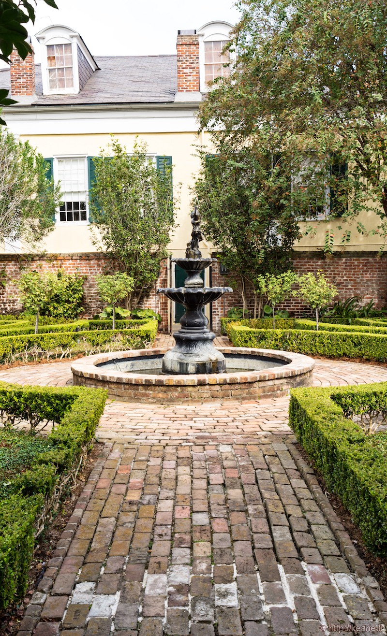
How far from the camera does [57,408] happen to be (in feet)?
17.5

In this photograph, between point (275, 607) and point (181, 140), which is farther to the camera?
point (181, 140)

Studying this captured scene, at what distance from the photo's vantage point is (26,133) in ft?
55.0

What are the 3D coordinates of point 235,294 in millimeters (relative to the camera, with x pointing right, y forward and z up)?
(1388, 16266, 785)

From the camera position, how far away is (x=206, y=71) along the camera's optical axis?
16.9 m

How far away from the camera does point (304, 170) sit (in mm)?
13898

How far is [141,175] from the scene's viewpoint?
49.3 feet

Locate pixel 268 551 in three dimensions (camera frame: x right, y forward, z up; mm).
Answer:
(482, 3201, -1506)

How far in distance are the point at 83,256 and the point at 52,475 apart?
13725 mm

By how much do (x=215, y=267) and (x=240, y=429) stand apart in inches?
439

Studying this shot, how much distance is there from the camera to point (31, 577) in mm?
2908

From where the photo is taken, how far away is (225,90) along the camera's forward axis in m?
14.0

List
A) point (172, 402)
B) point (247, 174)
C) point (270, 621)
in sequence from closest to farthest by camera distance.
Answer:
point (270, 621) < point (172, 402) < point (247, 174)

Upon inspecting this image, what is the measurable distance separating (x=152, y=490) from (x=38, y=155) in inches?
538

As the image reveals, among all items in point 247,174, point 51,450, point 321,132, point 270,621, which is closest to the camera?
point 270,621

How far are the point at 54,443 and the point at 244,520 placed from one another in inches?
63.5

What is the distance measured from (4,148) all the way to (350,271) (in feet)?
36.9

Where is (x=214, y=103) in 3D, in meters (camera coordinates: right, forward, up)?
(0.60, 14.51, 6.29)

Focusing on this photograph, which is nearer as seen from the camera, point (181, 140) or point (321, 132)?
point (321, 132)

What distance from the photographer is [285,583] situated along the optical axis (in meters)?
2.86

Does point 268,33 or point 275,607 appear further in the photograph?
point 268,33

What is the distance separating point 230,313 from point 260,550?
12.7 metres

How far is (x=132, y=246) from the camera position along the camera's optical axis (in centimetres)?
1501
